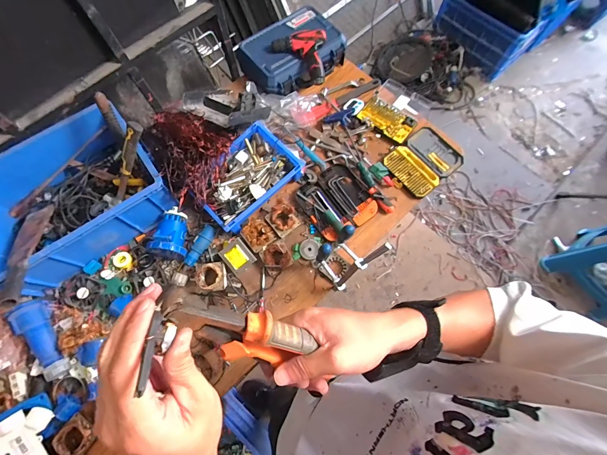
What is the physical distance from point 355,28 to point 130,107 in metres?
1.595

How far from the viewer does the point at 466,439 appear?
0.792 ft

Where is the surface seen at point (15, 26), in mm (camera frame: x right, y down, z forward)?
(-728, -508, 744)

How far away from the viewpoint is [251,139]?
93.7 centimetres

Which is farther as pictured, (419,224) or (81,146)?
(419,224)

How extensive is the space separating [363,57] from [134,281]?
6.868ft

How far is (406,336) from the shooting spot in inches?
11.13

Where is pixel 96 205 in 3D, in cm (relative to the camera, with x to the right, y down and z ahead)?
(-62.9, -6.8, 89.4)

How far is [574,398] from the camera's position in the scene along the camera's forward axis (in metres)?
0.245

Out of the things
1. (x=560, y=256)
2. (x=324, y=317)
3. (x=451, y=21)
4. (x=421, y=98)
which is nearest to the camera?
(x=324, y=317)

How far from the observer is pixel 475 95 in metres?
2.309

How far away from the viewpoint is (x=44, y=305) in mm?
787

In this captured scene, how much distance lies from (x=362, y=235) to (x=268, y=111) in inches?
21.54

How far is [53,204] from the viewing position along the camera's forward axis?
870mm

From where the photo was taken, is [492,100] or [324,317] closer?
[324,317]

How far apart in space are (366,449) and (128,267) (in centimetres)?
81.6

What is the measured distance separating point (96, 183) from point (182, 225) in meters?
0.333

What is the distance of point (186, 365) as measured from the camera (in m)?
0.202

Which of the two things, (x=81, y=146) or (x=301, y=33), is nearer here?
(x=81, y=146)

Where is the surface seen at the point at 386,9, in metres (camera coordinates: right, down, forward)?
(0.604, -1.581, 2.132)

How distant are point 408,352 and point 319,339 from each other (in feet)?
0.347

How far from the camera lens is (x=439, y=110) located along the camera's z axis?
223.0 centimetres

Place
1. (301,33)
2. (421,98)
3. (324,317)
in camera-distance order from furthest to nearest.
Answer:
(421,98) > (301,33) > (324,317)
